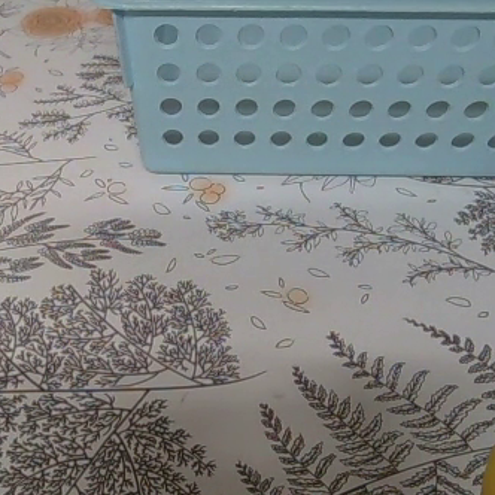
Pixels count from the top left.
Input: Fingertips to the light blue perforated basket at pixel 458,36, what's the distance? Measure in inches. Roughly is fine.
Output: About 7 inches.
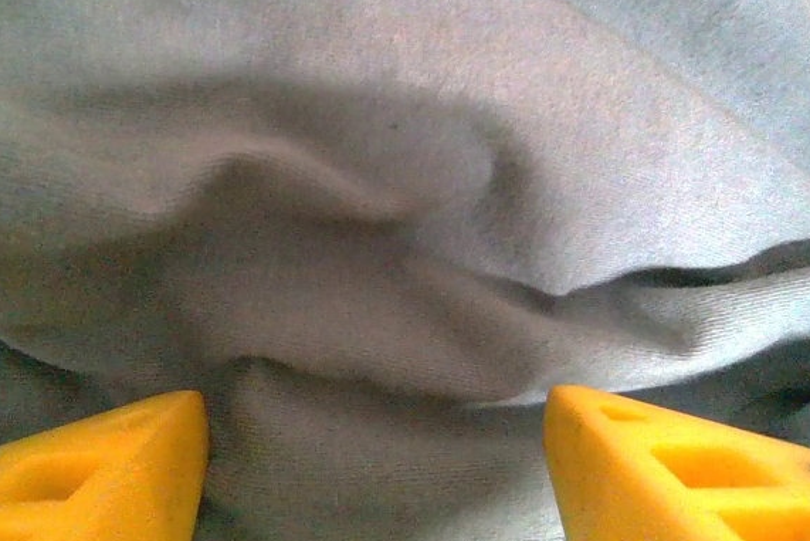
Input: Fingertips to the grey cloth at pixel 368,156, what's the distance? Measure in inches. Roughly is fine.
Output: About 2 inches.
